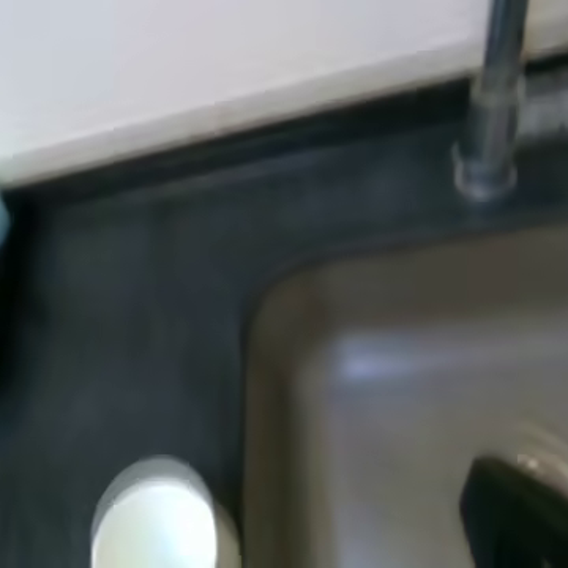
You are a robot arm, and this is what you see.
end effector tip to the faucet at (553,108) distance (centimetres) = 43.5
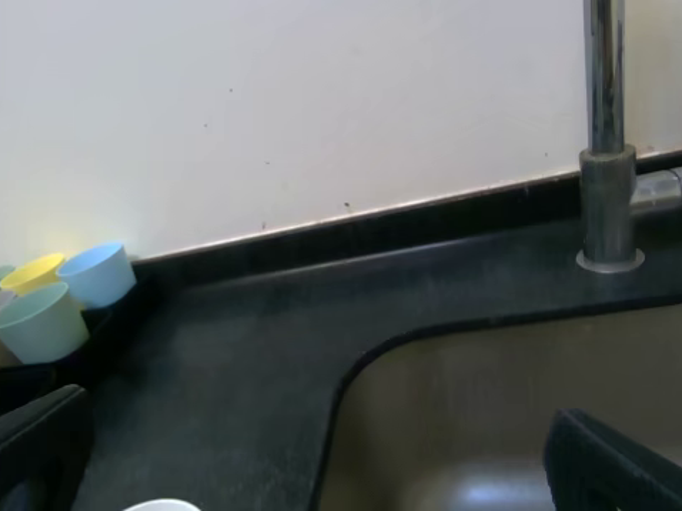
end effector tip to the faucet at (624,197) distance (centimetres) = 35.8
